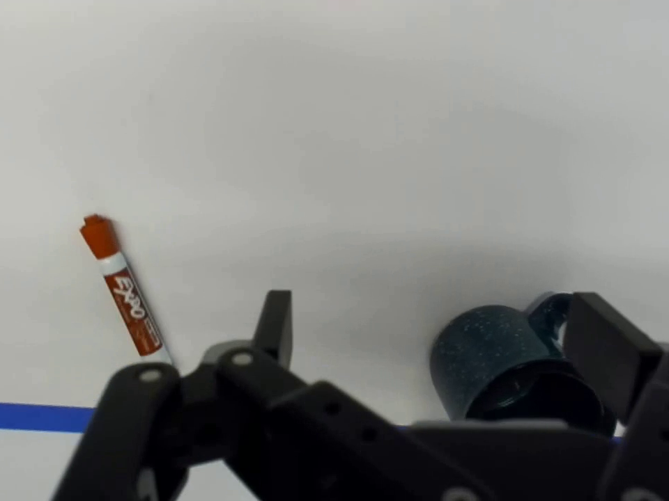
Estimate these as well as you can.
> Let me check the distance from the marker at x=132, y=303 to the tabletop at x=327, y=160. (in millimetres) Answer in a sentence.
Between the marker at x=132, y=303 and the tabletop at x=327, y=160, the distance is 166 millimetres.
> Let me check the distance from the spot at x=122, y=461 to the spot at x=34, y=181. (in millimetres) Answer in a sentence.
Between the spot at x=122, y=461 and the spot at x=34, y=181, the distance is 302 millimetres.
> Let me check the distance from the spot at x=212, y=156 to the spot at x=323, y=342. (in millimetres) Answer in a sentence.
Between the spot at x=212, y=156 and the spot at x=323, y=342, the distance is 159 millimetres.
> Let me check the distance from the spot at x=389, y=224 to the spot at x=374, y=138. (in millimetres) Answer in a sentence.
Between the spot at x=389, y=224 and the spot at x=374, y=138, the distance is 62 millimetres.
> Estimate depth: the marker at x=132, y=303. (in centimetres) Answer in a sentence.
The marker at x=132, y=303 sits 35.1 centimetres from the camera.
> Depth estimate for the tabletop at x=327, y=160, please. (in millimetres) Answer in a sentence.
Measured from the camera, the tabletop at x=327, y=160 is 343 millimetres away.
